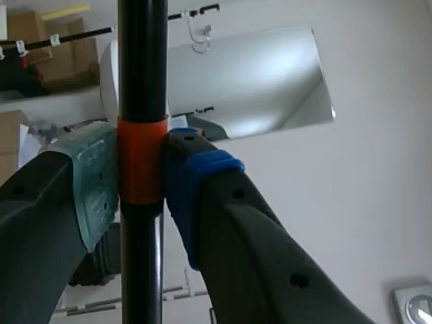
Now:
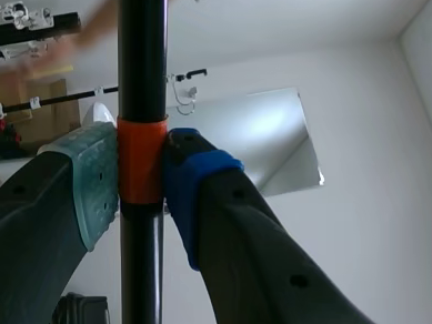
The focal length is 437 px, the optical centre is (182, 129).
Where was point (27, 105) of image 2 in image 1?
[47, 42]
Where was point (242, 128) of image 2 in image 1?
[258, 66]
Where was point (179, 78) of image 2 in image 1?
[192, 13]
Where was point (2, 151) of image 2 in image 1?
[25, 90]
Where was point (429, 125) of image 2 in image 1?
out of view
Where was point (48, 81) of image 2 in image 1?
[66, 20]
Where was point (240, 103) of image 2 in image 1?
[254, 41]
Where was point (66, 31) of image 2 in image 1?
out of view
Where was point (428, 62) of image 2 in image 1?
out of view
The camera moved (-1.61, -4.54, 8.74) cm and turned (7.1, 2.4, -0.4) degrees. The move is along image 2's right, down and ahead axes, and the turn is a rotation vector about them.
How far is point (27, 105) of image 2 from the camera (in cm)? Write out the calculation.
In image 1: (47, 42)
Lens distortion: small
Corrected for the turn = (47, 42) rotated by (-7.1, -2.4, 0.4) degrees = (30, 95)
Disparity in y = 95 - 105 = -10 px
Pixels from centre = 95 - 129 = -34 px
Depth = (focal length × move down - pixels from centre × move ahead) / disparity = (437 × (-4.54) - (-34) × 8.74) / (-10) = (-1983.98 - (-297.16)) / (-10) = -1686.82 / (-10) = 168.7 cm
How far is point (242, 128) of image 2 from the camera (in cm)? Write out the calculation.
In image 1: (258, 66)
Lens distortion: small
Corrected for the turn = (258, 66) rotated by (-7.1, -2.4, 0.4) degrees = (239, 121)
Disparity in y = 121 - 128 = -7 px, too small to triangulate
Depth ≈ 252.4 cm
